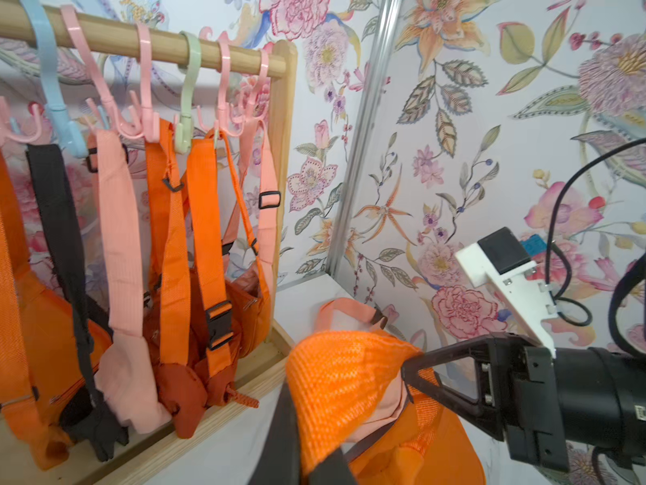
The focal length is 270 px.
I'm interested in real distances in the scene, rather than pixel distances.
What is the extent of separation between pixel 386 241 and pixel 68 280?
690mm

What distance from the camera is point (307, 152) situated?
27.69 inches

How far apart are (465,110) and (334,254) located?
0.530 meters

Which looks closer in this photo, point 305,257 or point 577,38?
point 577,38

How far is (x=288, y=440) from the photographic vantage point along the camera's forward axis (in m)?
0.066

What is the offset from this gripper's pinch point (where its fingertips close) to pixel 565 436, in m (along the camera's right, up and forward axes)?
(0.157, -0.064, 0.087)

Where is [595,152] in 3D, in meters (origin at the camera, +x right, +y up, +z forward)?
(0.425, 0.133, 0.455)

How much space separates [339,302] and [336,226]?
0.781ft

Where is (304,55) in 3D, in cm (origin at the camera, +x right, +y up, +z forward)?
(-4.2, 38.2, 58.5)

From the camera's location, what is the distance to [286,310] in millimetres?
758

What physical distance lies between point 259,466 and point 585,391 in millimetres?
219

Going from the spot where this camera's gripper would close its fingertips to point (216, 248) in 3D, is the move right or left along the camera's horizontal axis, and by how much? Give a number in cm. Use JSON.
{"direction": "left", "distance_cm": 14.4}

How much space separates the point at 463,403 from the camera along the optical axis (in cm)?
22.9

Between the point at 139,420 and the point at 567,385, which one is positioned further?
the point at 139,420

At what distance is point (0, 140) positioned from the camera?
0.212 meters

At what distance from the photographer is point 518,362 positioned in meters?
0.204

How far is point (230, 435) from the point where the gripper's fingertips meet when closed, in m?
0.500

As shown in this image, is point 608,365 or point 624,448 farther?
point 608,365

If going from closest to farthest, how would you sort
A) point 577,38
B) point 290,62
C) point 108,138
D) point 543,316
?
point 543,316, point 108,138, point 290,62, point 577,38

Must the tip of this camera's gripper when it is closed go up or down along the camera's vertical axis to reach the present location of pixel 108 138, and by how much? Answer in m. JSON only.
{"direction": "up", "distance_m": 0.152}

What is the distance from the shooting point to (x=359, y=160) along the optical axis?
2.605 feet

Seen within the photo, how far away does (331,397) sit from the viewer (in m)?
0.078

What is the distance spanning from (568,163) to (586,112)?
7.2cm

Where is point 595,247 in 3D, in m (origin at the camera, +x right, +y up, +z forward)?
(0.442, -0.007, 0.477)

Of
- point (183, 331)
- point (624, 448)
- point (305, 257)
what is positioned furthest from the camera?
point (305, 257)

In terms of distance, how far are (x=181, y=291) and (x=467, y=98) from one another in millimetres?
627

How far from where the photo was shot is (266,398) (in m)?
0.549
